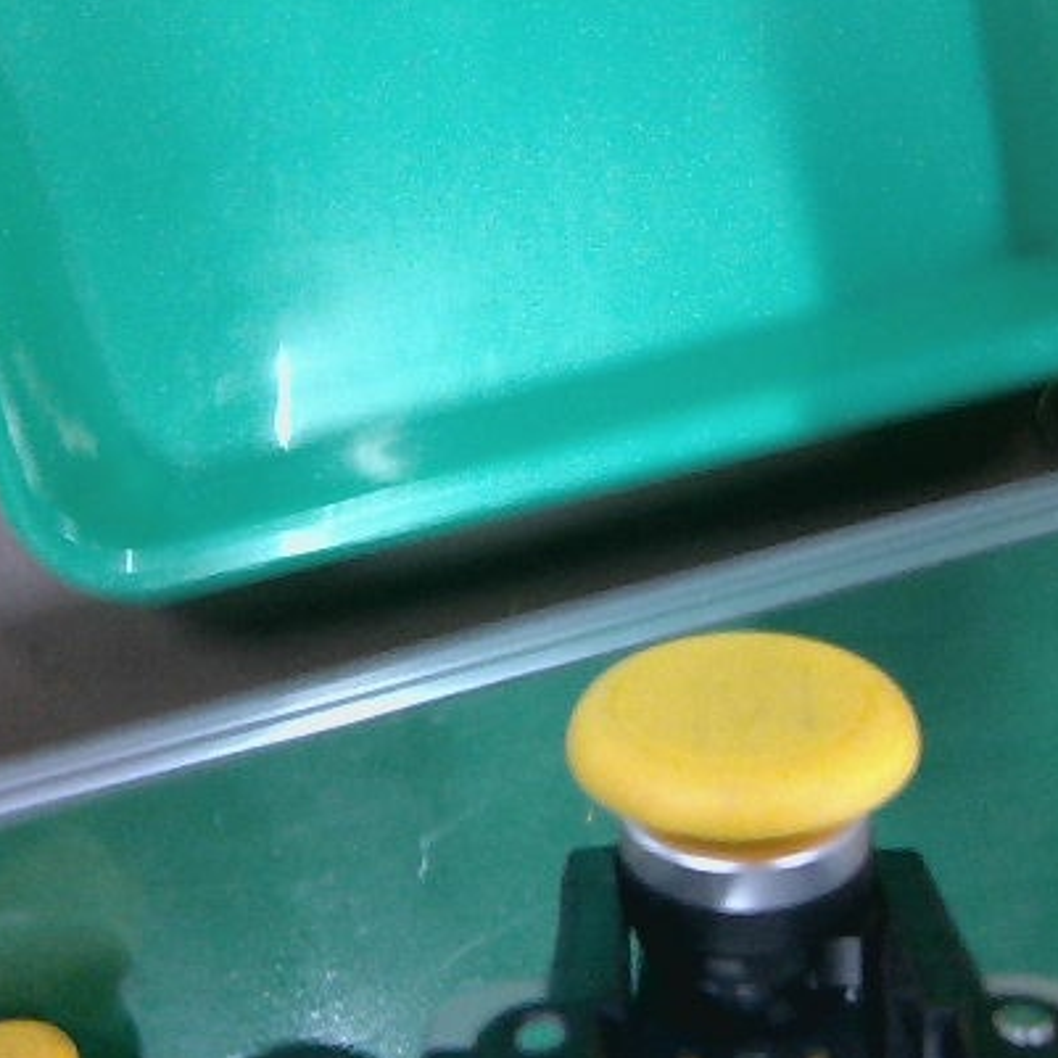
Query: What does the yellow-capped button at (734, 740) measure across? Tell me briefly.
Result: Best guess: 4.1 centimeters.
